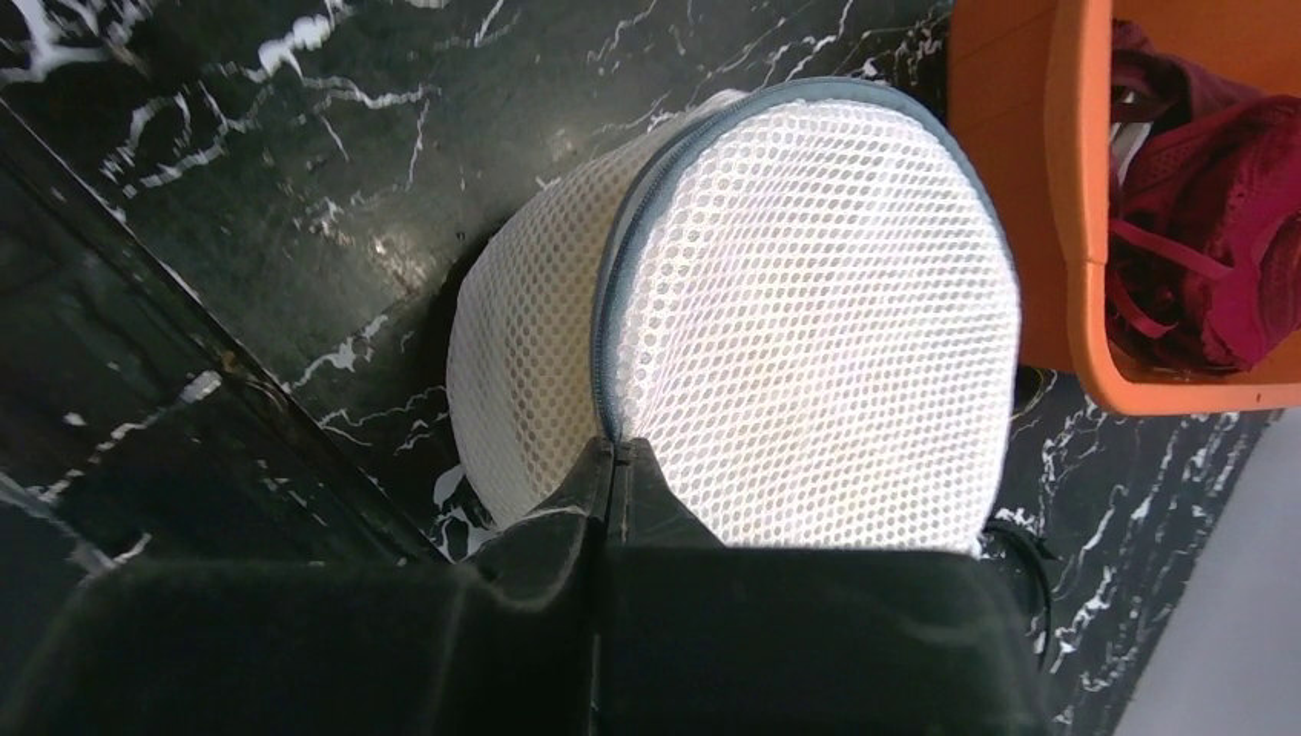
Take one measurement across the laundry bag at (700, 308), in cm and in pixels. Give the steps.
True size ≈ 18.4 cm
Edges: (458, 302), (1020, 318)
Size in the image = sqrt((1020 - 458)^2 + (318 - 302)^2) = 562 px
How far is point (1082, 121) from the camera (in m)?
0.293
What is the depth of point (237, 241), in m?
0.229
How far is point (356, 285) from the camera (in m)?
0.248
